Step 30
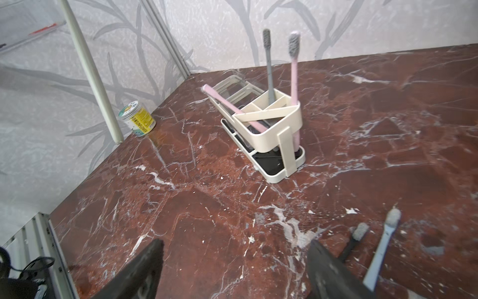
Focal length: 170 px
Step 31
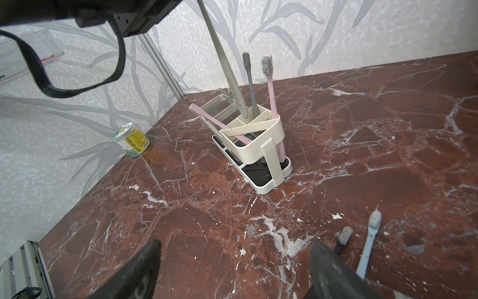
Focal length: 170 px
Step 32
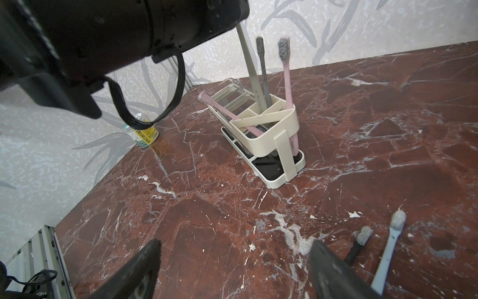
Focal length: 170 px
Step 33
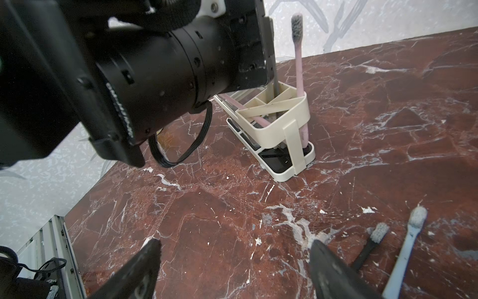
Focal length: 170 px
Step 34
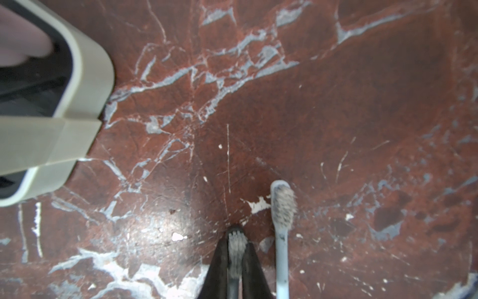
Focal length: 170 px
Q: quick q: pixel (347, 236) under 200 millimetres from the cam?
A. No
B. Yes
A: B. Yes
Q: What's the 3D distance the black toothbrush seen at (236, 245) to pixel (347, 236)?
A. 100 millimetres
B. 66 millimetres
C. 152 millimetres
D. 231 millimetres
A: B. 66 millimetres
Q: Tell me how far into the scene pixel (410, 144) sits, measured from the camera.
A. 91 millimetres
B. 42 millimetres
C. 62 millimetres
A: A. 91 millimetres
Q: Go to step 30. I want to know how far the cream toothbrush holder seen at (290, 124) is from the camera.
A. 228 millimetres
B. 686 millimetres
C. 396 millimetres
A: A. 228 millimetres
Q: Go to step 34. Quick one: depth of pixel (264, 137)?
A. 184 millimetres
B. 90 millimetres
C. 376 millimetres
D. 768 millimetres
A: B. 90 millimetres
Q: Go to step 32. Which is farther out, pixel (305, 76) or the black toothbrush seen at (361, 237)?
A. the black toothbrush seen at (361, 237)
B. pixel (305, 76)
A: B. pixel (305, 76)
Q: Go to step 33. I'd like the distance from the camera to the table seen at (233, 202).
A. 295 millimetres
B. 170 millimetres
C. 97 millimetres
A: A. 295 millimetres
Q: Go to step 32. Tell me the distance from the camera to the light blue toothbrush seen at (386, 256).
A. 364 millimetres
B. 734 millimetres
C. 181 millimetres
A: C. 181 millimetres
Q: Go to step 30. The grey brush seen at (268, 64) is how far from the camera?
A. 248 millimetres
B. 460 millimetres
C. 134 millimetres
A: A. 248 millimetres
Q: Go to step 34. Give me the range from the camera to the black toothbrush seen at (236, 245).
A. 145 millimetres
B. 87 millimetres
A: B. 87 millimetres
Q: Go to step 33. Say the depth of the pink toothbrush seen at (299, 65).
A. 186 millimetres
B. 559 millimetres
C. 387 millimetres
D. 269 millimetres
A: A. 186 millimetres
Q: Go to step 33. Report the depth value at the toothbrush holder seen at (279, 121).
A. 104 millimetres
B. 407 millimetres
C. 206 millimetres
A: C. 206 millimetres
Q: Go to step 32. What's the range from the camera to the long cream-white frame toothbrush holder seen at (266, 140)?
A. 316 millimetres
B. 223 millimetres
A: B. 223 millimetres
